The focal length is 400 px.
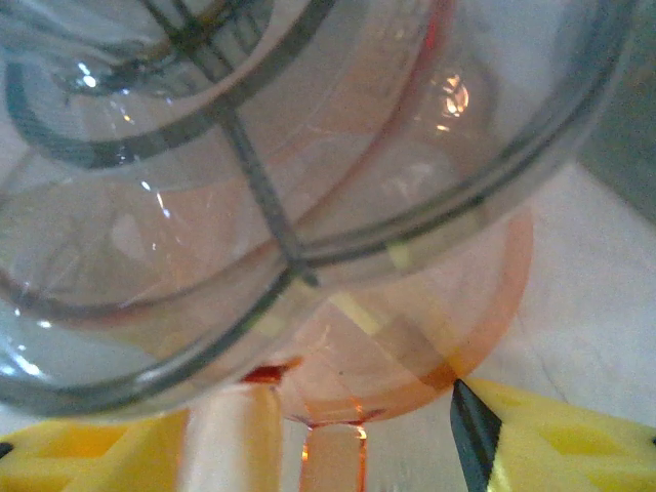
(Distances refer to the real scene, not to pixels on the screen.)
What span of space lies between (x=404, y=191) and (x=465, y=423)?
0.246 ft

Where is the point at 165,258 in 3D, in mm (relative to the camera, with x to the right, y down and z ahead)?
(-63, 4, 159)

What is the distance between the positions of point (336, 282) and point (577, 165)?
79 mm

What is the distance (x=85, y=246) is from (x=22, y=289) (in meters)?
0.037

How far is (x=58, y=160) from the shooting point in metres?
0.203

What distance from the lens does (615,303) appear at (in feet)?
0.331

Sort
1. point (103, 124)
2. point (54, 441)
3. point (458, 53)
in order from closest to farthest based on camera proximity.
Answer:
point (54, 441), point (458, 53), point (103, 124)

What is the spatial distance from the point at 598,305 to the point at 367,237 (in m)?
0.066

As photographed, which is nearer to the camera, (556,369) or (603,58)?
(556,369)

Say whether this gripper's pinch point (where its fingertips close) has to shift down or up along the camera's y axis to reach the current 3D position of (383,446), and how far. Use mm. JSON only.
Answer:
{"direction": "down", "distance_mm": 19}

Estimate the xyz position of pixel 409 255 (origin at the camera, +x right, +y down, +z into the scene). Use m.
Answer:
(0.027, 0.003, 0.126)

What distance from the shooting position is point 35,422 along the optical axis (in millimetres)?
154

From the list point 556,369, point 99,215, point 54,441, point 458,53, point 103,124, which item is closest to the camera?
point 54,441

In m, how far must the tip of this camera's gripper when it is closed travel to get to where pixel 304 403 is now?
0.029

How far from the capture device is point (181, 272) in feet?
0.508

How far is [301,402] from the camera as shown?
11.9 centimetres

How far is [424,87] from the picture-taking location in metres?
0.146

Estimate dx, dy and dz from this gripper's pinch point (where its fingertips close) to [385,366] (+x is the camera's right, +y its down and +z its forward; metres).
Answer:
(0.017, -0.001, 0.023)

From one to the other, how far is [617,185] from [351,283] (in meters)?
0.079

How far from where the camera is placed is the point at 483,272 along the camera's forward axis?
115mm

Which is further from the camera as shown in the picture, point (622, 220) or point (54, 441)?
point (622, 220)

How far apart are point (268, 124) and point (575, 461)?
0.485 ft

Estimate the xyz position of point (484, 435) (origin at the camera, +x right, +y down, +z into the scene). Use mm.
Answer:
(31, 36, 76)

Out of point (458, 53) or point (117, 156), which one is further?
point (117, 156)

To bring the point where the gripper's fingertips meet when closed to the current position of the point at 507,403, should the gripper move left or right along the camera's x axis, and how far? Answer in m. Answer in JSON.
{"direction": "right", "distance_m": 0.034}

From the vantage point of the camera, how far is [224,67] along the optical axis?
0.609 feet

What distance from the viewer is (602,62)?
124 millimetres
